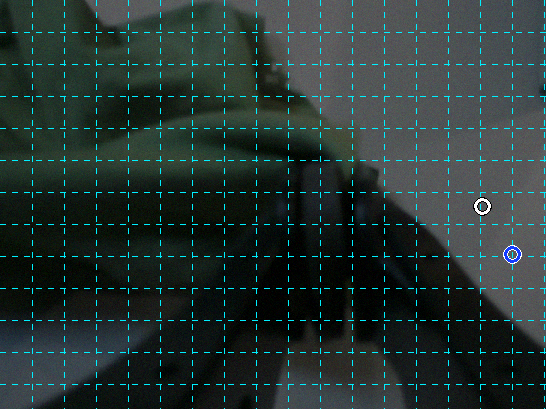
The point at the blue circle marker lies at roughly 10.3 inches from the camera.
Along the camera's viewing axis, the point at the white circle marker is 10.6 inches out.
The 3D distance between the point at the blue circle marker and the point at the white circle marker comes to 1.5 inches.
